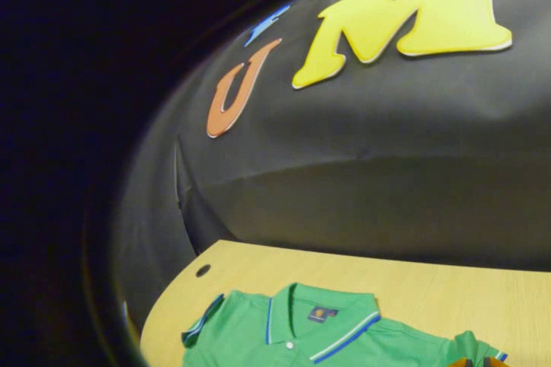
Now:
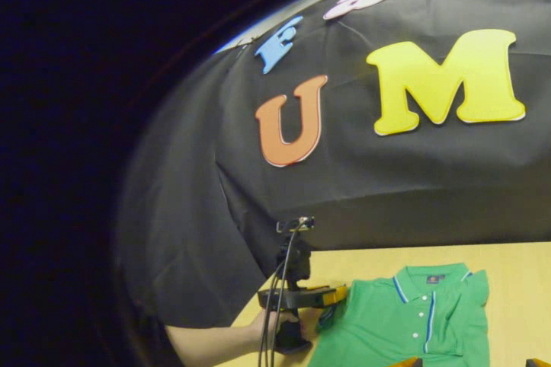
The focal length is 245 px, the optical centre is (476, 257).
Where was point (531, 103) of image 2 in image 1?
[523, 31]
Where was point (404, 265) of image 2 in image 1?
[293, 281]
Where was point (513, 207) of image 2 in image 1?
[475, 201]
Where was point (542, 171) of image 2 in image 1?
[538, 137]
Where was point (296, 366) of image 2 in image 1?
out of view
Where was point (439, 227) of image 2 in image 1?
[355, 227]
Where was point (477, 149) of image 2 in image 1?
[419, 93]
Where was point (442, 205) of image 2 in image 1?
[357, 190]
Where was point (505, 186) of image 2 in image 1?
[463, 159]
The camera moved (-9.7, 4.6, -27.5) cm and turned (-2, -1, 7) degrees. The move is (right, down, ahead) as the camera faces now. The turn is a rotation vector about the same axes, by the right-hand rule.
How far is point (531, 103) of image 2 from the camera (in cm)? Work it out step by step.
In image 1: (523, 31)
Lens distortion: too large to triangulate
Estimated depth ~ 42.4 cm
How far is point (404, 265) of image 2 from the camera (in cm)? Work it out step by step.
In image 1: (293, 281)
Lens distortion: too large to triangulate
Estimated depth ~ 59.7 cm
